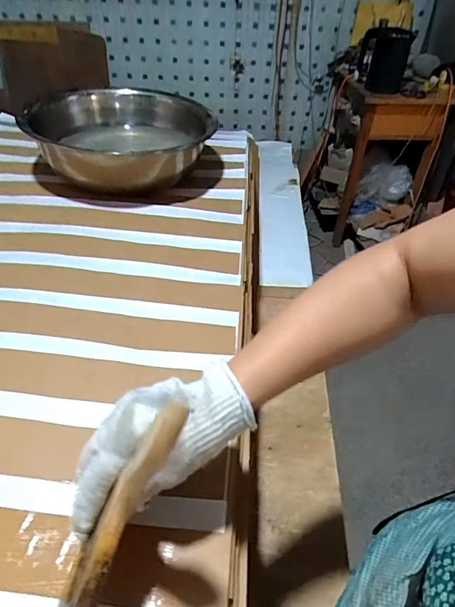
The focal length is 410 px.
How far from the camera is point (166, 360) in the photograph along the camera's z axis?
50.3cm

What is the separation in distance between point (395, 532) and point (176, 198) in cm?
64.9

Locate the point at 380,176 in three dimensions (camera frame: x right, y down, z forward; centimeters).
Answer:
(77.3, -64.1, 207.9)

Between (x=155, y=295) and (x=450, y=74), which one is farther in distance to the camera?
(x=450, y=74)

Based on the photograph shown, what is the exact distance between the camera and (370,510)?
4.249ft

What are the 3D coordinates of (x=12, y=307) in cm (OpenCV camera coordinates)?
(-28.5, 0.6, 54.6)

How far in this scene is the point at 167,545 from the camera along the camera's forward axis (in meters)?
0.35

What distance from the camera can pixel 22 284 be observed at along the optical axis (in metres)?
0.61

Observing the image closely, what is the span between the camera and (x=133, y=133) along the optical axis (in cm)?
93.7

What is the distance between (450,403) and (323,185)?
1367mm

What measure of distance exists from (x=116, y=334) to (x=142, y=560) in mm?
287

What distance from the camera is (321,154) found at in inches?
89.67

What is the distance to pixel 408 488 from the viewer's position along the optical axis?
4.406ft

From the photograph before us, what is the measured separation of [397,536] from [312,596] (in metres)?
0.21

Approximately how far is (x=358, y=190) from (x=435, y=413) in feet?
3.77

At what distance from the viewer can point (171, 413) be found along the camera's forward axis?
0.22m

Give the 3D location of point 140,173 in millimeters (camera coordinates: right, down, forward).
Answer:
(-154, -231, 735)

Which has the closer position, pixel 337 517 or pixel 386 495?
pixel 337 517

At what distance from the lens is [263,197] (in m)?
1.36

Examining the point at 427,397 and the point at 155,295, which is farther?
the point at 427,397

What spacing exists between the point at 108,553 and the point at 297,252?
3.150ft

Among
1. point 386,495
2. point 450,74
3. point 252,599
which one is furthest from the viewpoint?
point 450,74

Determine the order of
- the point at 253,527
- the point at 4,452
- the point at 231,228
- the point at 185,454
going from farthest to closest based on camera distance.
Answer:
the point at 231,228 → the point at 253,527 → the point at 4,452 → the point at 185,454
